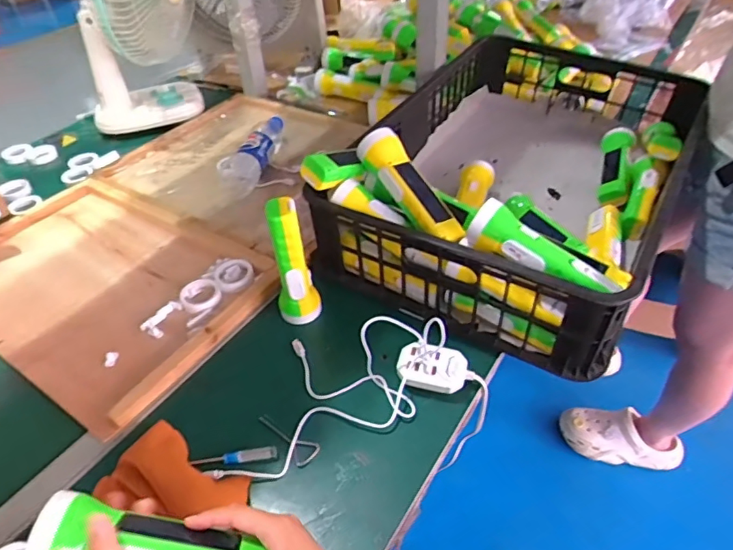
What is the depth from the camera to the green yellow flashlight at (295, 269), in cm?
61.6
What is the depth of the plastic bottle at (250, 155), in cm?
93.0
